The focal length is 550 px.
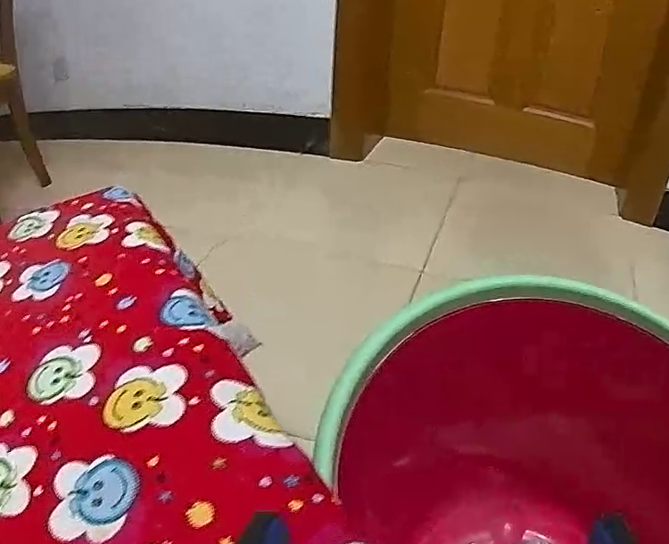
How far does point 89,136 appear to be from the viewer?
76.55 inches

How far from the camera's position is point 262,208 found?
146.1 cm

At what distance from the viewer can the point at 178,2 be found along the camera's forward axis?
1557 mm

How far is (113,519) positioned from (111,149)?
6.307 ft

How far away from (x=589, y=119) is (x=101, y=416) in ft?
5.428

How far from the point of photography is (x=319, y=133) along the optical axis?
5.452 feet

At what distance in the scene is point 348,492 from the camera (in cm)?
25.7

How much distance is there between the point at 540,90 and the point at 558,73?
81 millimetres

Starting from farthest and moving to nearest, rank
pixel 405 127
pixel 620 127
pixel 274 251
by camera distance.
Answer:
pixel 405 127 > pixel 620 127 > pixel 274 251

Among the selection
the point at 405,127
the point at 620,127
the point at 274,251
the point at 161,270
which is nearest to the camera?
the point at 161,270

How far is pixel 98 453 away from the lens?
0.630 ft

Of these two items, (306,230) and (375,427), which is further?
(306,230)

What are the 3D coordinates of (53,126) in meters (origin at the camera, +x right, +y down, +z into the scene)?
(-1.157, -0.632, 1.978)

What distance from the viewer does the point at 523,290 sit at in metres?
0.301

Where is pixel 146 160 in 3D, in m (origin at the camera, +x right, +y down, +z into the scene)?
(-0.635, -0.387, 1.750)

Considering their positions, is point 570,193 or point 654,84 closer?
point 654,84

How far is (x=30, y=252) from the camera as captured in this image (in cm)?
31.4

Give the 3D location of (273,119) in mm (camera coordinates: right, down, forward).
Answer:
(-203, -483, 1681)

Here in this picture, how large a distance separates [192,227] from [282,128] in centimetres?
47.9

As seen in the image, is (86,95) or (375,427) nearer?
(375,427)

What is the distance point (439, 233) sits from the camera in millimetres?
1348

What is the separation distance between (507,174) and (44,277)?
4.962 feet

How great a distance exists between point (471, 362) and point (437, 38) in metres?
1.477
